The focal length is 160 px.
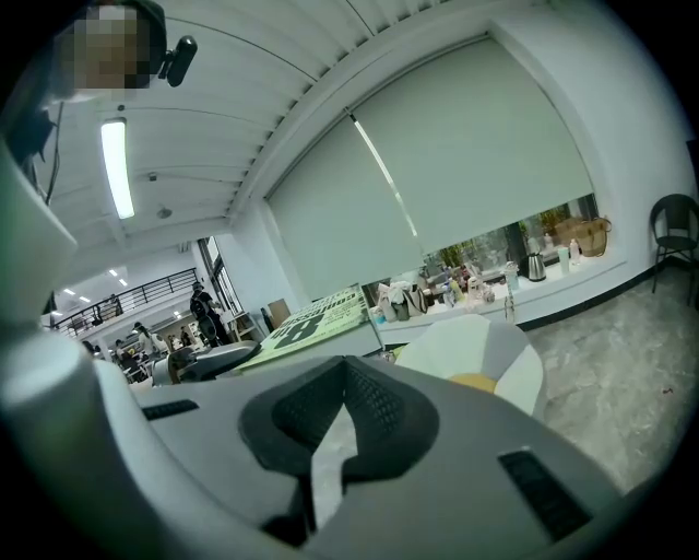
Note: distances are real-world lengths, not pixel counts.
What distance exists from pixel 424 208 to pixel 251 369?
5.052ft

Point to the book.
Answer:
(316, 324)

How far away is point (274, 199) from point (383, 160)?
1611 millimetres

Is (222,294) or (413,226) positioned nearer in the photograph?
(413,226)

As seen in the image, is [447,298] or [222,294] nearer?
[447,298]

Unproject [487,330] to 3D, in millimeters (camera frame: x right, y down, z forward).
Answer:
(819, 313, 770)

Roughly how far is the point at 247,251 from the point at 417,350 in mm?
2890

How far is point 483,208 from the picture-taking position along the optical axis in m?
1.045

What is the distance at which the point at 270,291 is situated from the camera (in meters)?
2.497

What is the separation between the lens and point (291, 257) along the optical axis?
2.253 m

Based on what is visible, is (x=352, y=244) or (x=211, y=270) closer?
(x=352, y=244)

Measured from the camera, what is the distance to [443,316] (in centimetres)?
124.3

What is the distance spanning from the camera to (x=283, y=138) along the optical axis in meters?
1.490

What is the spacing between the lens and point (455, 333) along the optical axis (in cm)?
90.1

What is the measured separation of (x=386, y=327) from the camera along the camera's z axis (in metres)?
1.570

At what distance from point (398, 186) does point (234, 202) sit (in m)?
2.599

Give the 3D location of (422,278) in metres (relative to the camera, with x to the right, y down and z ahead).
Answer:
(0.805, 0.010, 1.696)

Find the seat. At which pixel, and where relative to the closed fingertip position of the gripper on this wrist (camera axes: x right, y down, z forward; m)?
[476, 350], offset (0.736, 0.360, 0.641)

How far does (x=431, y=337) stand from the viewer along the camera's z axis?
99.8 cm
